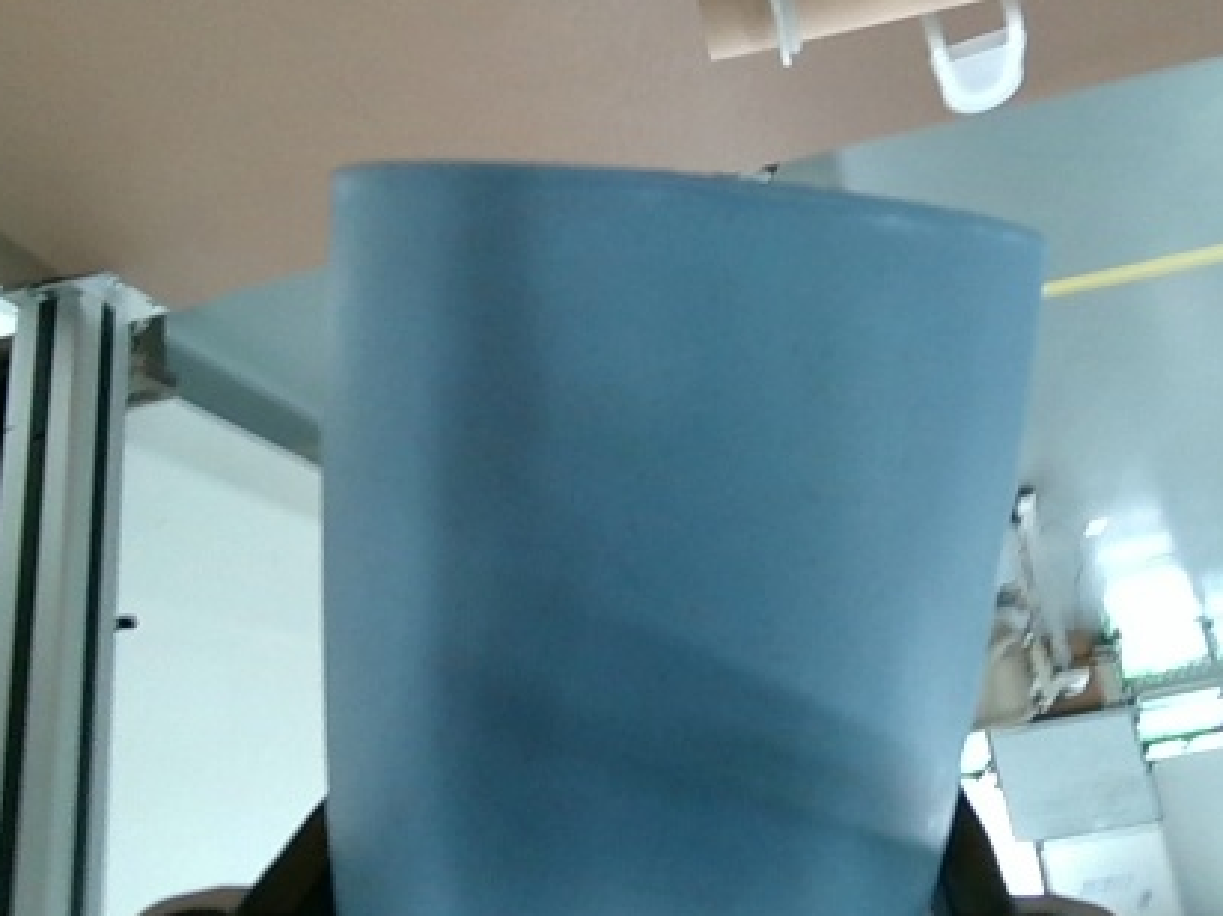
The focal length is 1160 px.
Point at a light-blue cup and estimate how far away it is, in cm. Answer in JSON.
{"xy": [662, 661], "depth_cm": 10.4}
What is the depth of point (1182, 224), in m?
2.363
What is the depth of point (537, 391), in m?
0.101
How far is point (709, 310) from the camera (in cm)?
9.9
